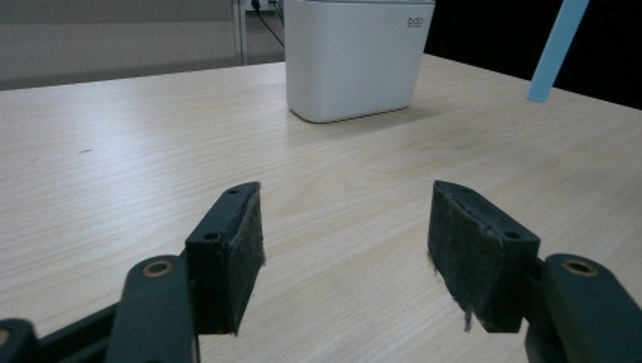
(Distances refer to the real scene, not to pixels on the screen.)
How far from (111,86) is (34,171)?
0.201 metres

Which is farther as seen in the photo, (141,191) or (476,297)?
(141,191)

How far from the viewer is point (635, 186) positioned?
267 millimetres

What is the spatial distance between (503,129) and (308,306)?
309 millimetres

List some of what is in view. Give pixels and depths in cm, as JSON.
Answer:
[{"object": "holder", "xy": [353, 58], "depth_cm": 30.7}]

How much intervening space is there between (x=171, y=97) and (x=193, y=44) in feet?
4.352

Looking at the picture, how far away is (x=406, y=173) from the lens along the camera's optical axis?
26.4cm

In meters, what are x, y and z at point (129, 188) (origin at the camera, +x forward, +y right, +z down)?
(0.223, -0.131, 0.005)

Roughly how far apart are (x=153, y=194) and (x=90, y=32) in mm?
1457

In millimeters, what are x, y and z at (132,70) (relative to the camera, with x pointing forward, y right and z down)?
(1423, -822, -486)

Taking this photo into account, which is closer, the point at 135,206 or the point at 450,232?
the point at 450,232

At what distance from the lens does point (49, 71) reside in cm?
126.9

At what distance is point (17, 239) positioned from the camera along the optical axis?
0.579 feet

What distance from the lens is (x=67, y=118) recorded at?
0.312 metres

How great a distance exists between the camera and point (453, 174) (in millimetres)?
265

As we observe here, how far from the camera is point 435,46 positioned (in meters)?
0.976

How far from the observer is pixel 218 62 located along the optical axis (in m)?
1.617

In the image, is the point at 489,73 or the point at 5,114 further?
the point at 489,73
